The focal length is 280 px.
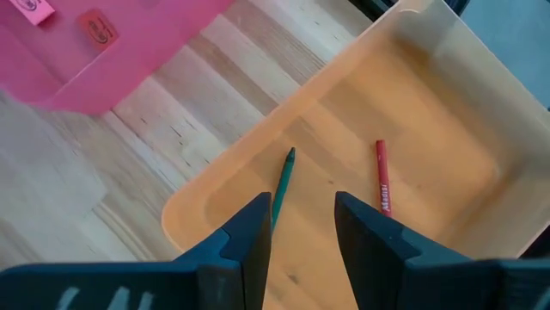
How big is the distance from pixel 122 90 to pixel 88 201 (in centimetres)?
9.8

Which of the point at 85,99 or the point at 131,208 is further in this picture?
the point at 131,208

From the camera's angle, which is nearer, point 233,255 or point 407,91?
point 233,255

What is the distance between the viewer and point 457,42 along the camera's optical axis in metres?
0.22

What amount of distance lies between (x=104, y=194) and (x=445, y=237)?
302 millimetres

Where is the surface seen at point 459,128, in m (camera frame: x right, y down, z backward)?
(0.170, -0.026, -0.263)

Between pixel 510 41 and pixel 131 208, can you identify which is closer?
pixel 131 208

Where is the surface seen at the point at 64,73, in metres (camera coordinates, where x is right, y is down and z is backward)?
(-0.192, -0.073, -0.247)

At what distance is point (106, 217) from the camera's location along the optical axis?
0.23m

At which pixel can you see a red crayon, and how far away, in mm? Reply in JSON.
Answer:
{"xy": [383, 176], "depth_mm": 250}

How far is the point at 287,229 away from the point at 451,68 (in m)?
0.20

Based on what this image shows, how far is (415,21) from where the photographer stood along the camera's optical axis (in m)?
0.23

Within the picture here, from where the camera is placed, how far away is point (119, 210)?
0.24 meters

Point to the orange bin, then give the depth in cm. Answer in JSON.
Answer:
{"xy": [430, 102], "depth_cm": 26.4}

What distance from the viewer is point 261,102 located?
0.26 meters

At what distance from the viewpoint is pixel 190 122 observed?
0.25 m

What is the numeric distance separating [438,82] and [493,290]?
269 mm

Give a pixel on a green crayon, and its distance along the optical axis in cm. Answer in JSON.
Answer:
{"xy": [284, 182], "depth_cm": 24.5}

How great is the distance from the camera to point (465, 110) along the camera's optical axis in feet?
0.86

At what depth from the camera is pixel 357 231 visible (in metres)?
0.08
